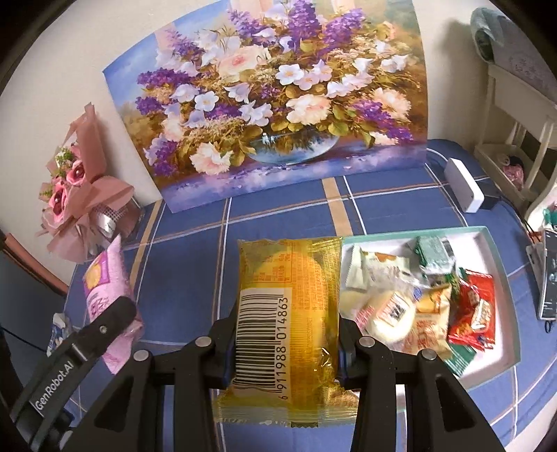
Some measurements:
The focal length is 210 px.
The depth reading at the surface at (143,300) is 34.8 cm.
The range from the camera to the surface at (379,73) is 25.0 cm.
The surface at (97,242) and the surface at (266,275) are 50.9 cm apart.
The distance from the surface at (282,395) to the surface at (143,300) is 39.2 cm.
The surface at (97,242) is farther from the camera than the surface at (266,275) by 27.2 cm.
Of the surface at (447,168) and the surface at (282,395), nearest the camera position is the surface at (282,395).
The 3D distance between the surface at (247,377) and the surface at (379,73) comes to 43.1 cm.
